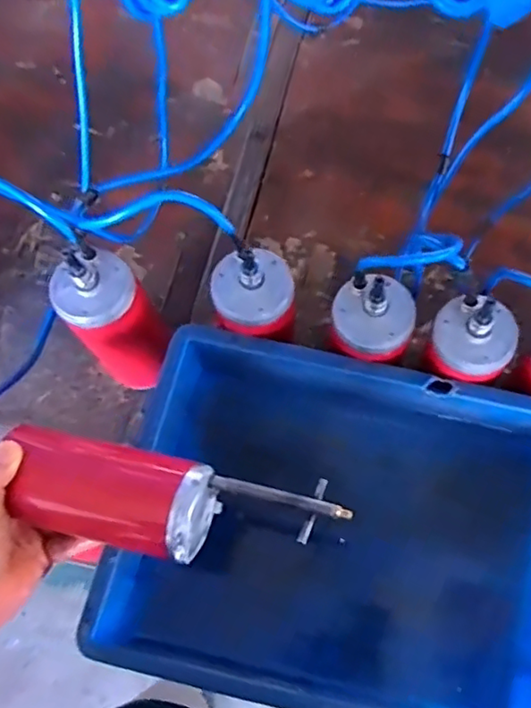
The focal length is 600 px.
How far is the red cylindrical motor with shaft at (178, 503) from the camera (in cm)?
46.6
